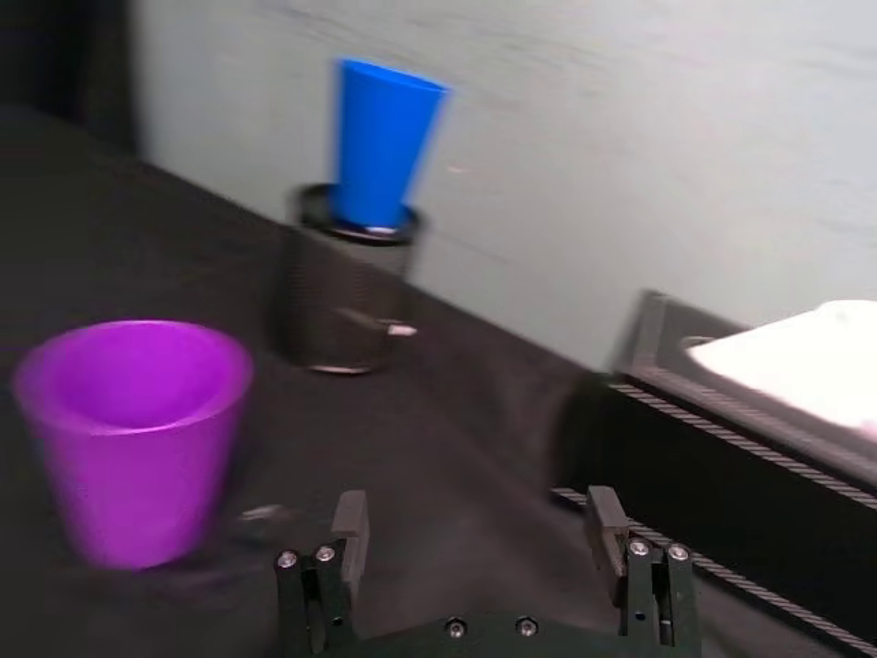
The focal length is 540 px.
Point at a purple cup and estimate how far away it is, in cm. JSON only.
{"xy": [132, 403], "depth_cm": 21.2}
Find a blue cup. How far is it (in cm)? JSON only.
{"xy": [388, 108], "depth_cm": 27.6}
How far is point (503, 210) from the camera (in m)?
0.70
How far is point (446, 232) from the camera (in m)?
0.75
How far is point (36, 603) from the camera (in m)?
0.19
